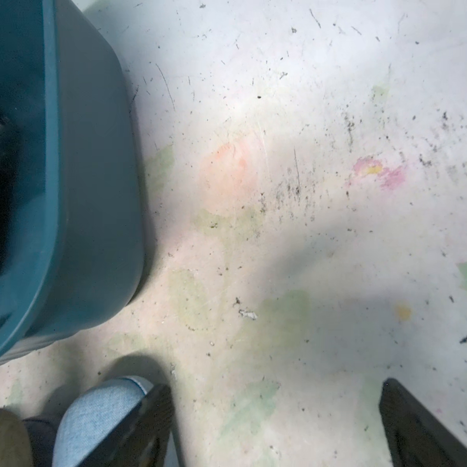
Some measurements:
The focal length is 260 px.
Across and up/down, how far is the teal tub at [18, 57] from where the TCP is pointing (centimeters)?
21.7 centimetres left / 11.8 centimetres up
How far ahead of the fingertips is the teal tub, measured along the gripper's pointing direction (centimeters)?
20.3 centimetres
